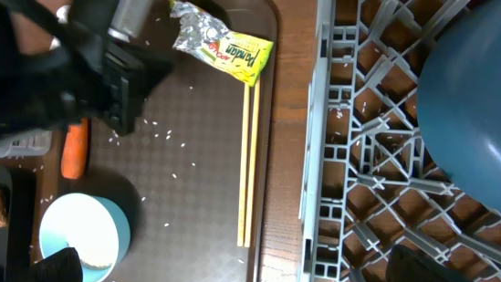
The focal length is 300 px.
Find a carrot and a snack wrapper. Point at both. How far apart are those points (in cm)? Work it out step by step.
Carrot: pixel (78, 136), depth ≈ 40.5 cm
Snack wrapper: pixel (232, 50), depth ≈ 36.4 cm
Offset in the image plane ≈ 23.6 cm
Depth offset = 40.5 - 36.4 = 4.1 cm
Distance = sqrt(offset in the image plane^2 + depth offset^2) = sqrt(23.6^2 + 4.1^2) = 24.0 cm
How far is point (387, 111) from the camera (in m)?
0.317
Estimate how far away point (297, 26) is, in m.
0.357
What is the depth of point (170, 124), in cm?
39.4
